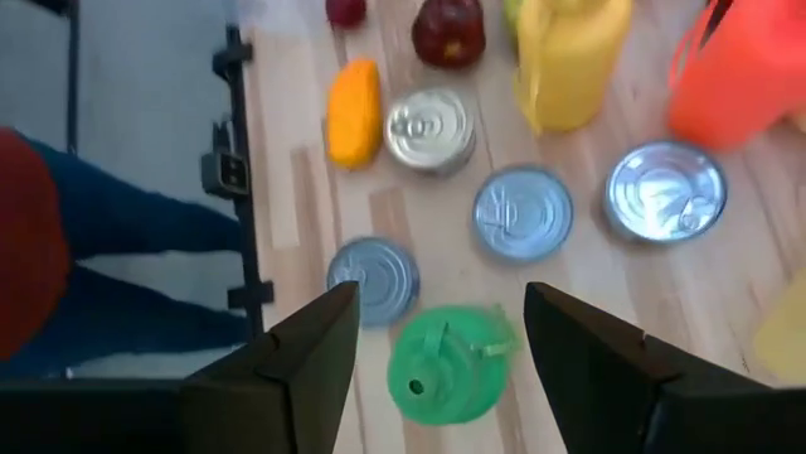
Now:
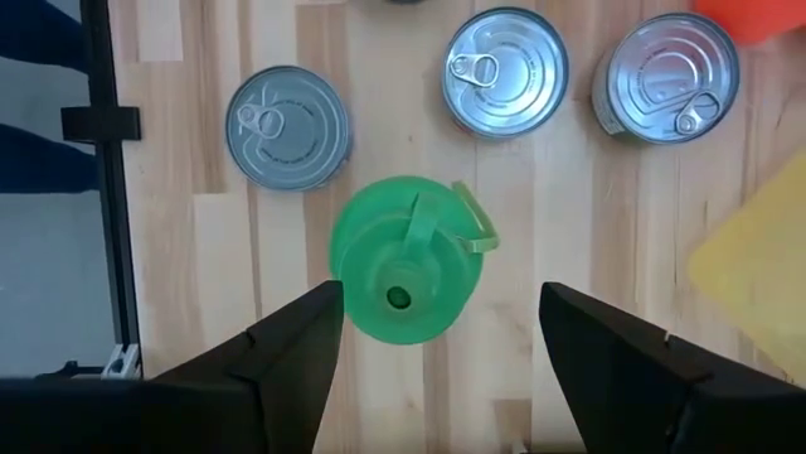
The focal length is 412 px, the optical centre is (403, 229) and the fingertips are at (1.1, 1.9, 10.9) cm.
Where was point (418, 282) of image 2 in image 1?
[428, 376]
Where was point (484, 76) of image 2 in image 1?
[506, 218]
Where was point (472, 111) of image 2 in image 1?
[504, 245]
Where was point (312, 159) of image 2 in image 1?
[389, 300]
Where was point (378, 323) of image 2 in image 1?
[419, 412]
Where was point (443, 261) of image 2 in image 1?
[454, 363]
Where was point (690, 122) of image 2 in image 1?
[693, 220]
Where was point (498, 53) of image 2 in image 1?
[513, 200]
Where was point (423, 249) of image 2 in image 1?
[435, 355]
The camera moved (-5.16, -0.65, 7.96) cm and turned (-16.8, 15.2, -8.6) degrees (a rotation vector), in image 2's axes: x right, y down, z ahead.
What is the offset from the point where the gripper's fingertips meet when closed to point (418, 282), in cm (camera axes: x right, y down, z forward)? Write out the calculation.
Same point in image 1: (428, 376)
Lens distortion: small
Without the rotation = (428, 376) rotated by (16.8, -15.2, 8.6) degrees = (306, 245)
Shift in x = 306 - 418 = -112 px
Pixels from centre = 306 - 403 = -97 px
Depth = (focal length · move right - pixels from centre · move ahead) / shift = (412 · (-5.16) - (-97) · 7.96) / (-112) = (-2125.92 - (-772.12)) / (-112) = -1353.8 / (-112) = 12.1 cm
Right of the camera = (x - centre x) · depth / focal length = (418 - 403) · 12.1 / 412 = 0.4 cm
Down from the camera = (y - centre y) · depth / focal length = (282 - 229) · 12.1 / 412 = 1.6 cm
From the fingertips = (right, down, depth) - fingertips = (0.4, 1.6, 12.1) - (1.1, 1.9, 10.9) = (-0.7, -0.3, 1.2) cm
Would closing now pinch that exact spot? maybe
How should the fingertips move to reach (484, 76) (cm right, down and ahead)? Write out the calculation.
Same point in image 1: (506, 218)
Lens distortion: small
Without the rotation = (506, 218) rotated by (16.8, -15.2, 8.6) degrees = (406, 103)
Shift in x = 406 - 484 = -78 px
Pixels from centre = 406 - 403 = 3 px
Depth = (focal length · move right - pixels from centre · move ahead) / shift = (412 · (-5.16) - 3 · 7.96) / (-78) = (-2125.92 - 23.88) / (-78) = -2149.8 / (-78) = 27.6 cm
Right of the camera = (x - centre x) · depth / focal length = (484 - 403) · 27.6 / 412 = 5.4 cm
Down from the camera = (y - centre y) · depth / focal length = (76 - 229) · 27.6 / 412 = -10.2 cm
From the fingertips = (right, down, depth) - fingertips = (5.4, -10.2, 27.6) - (1.1, 1.9, 10.9) = (4.3, -12.1, 16.7) cm
Would closing now pinch that exact spot? no
